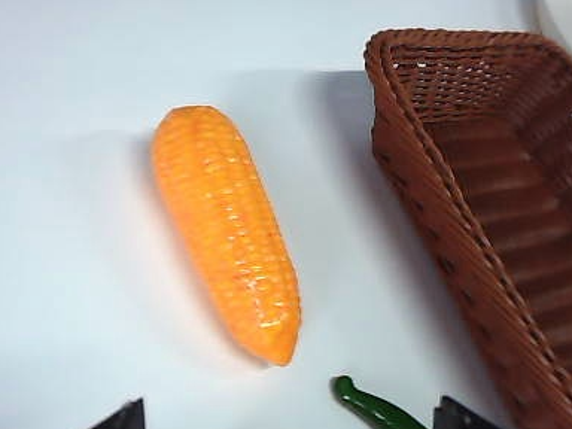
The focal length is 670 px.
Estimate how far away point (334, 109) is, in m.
0.457
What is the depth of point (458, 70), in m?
0.429
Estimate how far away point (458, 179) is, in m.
0.447
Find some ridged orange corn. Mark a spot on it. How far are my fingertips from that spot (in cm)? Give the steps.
Where the fingertips would meet: at (290, 422), depth ≈ 13.3 cm
Ridged orange corn: at (206, 172), depth ≈ 31.4 cm
Ahead = object depth - fingertip depth = 31.4 - 13.3 = 18.1 cm
Right of the fingertips ≈ -3.9 cm
Down from the fingertips ≈ -8.0 cm
Distance = √(ahead² + right² + down²) = √(18.1² + (-3.9)² + (-8.0)²) = 20.2 cm
